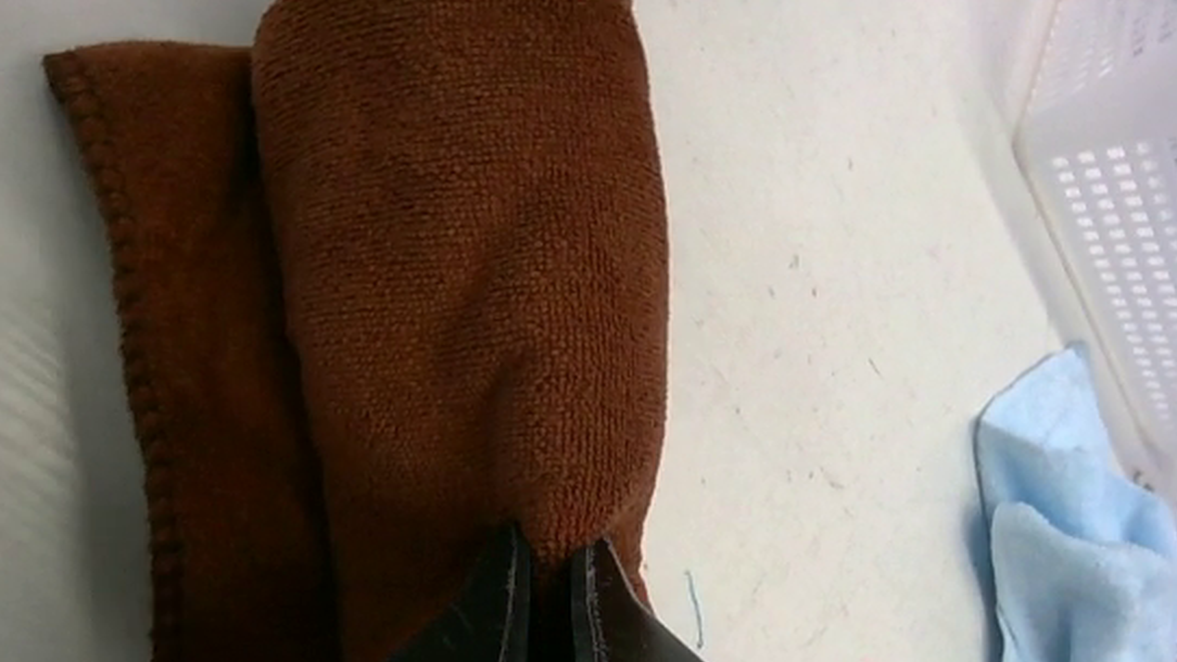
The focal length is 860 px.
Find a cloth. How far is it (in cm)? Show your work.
Pixel: (385, 218)
Edge pixels: (125, 338), (666, 242)
Size in pixels = sqrt((666 - 125)^2 + (338 - 242)^2) = 549 px
Real size: about 10.0 cm
Depth = focal length * real size / size in pixels = 860 * 10.0 / 549 = 15.7 cm
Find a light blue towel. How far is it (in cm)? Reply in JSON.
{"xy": [1086, 543], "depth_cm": 35.4}
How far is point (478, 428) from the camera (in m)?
0.14
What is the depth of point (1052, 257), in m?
0.49
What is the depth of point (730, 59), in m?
0.29
